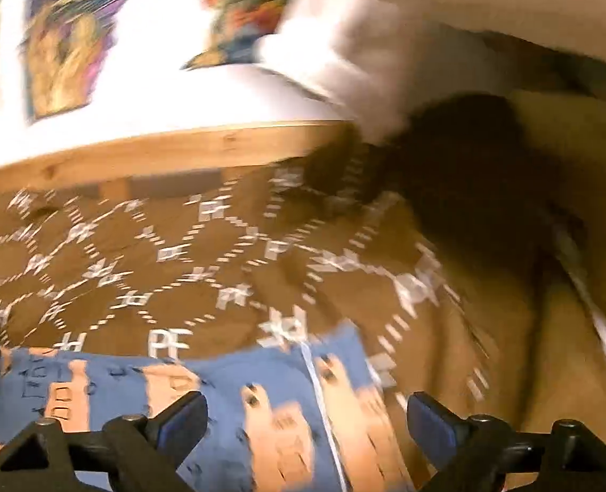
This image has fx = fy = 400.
the spot at pixel (567, 328) z distance from camera - 20.9 centimetres
the spot at pixel (180, 23) z distance from camera - 50.2 centimetres
the spot at pixel (73, 56) z distance from camera - 50.6 centimetres
